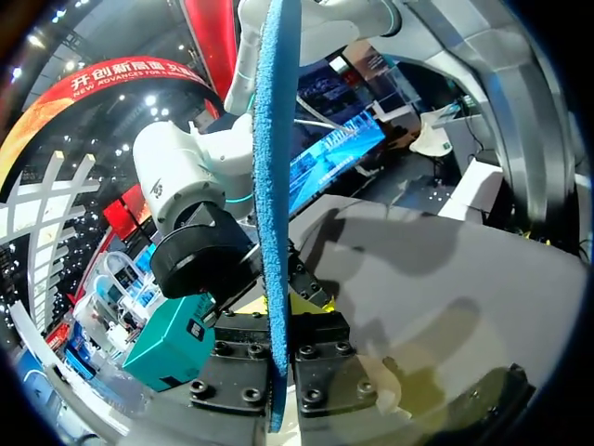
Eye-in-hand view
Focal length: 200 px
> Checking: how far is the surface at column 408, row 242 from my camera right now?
0.323 m.
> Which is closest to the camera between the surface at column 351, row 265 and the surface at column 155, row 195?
The surface at column 155, row 195.
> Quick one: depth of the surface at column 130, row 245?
4.719 m.
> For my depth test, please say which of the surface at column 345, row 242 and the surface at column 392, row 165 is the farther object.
The surface at column 392, row 165.
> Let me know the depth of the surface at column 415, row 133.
2.780 m.
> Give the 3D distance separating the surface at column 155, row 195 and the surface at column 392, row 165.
3.140 m.
